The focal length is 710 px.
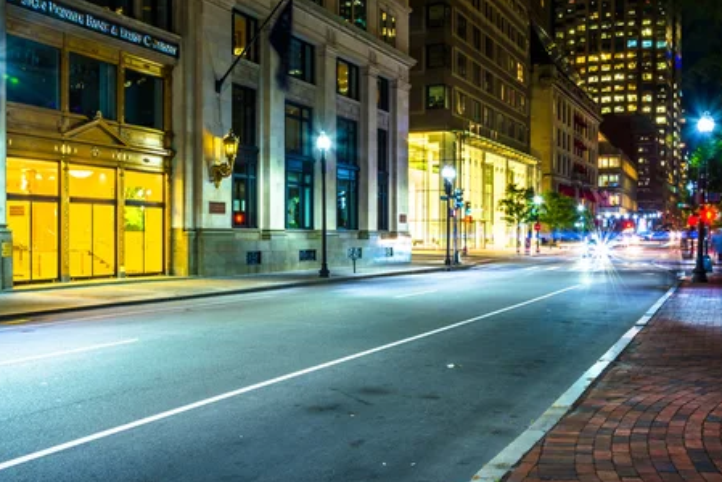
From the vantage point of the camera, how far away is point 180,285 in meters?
24.1

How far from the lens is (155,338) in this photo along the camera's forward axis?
12.5 m

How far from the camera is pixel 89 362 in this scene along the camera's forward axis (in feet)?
33.3

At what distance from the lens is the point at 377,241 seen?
42.2 meters

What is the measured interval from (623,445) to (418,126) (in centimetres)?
5846

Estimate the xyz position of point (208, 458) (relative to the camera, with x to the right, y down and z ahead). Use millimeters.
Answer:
(-1275, 1816, 5902)

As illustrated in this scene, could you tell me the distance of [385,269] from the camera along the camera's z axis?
3579 cm

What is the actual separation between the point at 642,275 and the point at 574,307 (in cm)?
1548

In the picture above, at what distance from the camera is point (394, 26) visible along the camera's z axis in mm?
45489

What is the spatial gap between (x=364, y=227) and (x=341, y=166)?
403 cm

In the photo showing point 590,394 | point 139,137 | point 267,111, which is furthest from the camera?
point 267,111

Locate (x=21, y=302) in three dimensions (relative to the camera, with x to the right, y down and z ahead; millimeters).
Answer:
(-8663, 1580, 17877)

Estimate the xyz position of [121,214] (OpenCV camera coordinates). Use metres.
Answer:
(-8.94, -0.99, 26.18)

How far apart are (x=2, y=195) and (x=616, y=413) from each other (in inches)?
763

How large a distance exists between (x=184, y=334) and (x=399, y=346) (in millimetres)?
4071

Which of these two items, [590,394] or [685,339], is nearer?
[590,394]

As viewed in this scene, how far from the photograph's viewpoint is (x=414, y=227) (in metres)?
68.1

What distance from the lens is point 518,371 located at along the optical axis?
381 inches

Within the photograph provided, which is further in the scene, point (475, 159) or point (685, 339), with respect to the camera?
point (475, 159)

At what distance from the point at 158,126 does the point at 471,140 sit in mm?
42424

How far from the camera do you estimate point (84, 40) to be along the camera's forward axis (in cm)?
2438

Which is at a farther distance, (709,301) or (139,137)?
(139,137)

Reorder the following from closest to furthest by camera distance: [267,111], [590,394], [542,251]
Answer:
[590,394] → [267,111] → [542,251]
